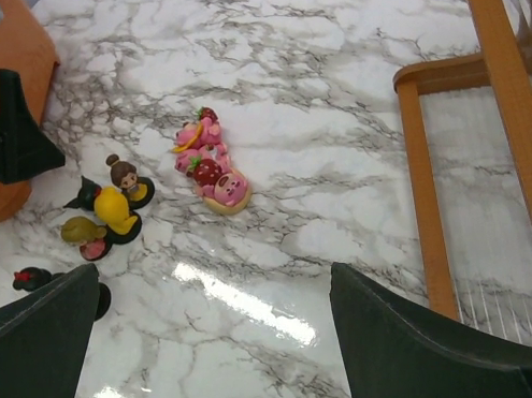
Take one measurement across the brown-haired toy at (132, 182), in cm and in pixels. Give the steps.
True size: about 7.0 cm
Edge pixels: (112, 155), (147, 203)
Size in the image = sqrt((147 - 112)^2 + (203 - 155)^2) = 59 px
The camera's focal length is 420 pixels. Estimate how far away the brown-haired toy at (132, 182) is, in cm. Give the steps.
Depth = focal length * true size / size in the image = 420 * 7.0 / 59 = 49.8 cm
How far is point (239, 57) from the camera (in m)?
0.586
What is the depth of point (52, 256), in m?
0.530
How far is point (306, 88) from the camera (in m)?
0.528
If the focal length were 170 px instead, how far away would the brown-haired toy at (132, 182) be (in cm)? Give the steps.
Depth = focal length * true size / size in the image = 170 * 7.0 / 59 = 20.2 cm
